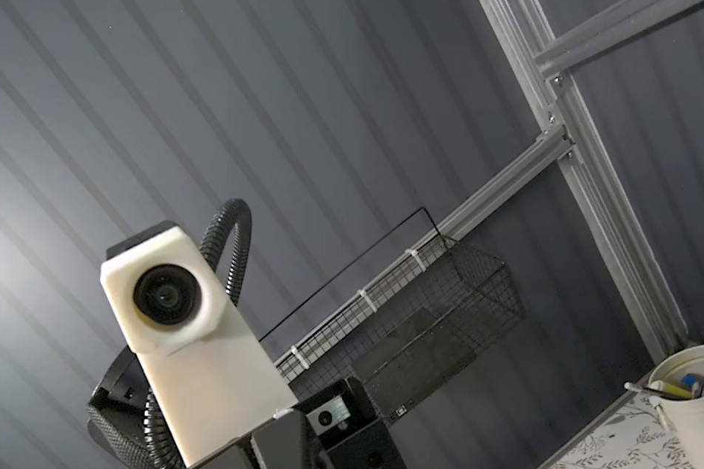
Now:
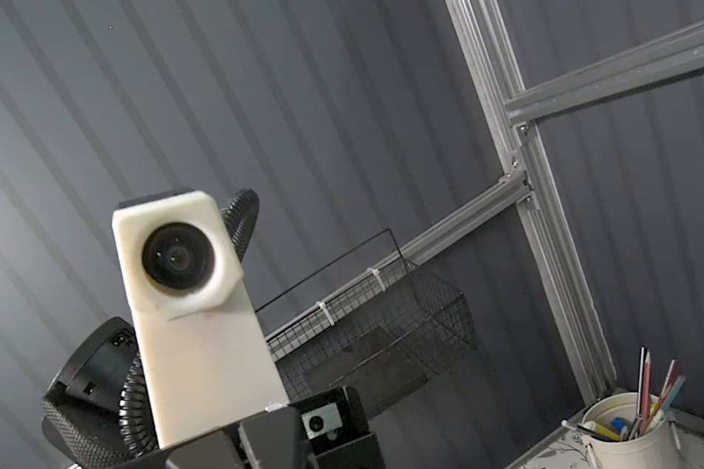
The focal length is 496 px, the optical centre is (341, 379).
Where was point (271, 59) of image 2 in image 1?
[289, 55]
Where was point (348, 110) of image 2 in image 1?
[370, 93]
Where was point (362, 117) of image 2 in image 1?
[385, 97]
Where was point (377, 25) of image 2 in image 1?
[391, 1]
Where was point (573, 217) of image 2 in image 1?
[621, 166]
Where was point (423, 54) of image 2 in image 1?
[442, 21]
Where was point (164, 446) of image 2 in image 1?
moved
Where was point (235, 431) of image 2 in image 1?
moved
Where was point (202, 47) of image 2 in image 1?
[221, 56]
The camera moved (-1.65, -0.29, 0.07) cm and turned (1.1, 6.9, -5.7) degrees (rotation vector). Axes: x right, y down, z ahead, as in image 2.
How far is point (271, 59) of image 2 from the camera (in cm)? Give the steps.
Match in image 1: (289, 55)
Lens distortion: small, but non-square pixels can throw off triangulation
Depth by eye ≈ 62.8 cm
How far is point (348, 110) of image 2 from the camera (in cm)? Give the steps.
Match in image 1: (370, 93)
Lens distortion: small, but non-square pixels can throw off triangulation
Depth by eye ≈ 66.8 cm
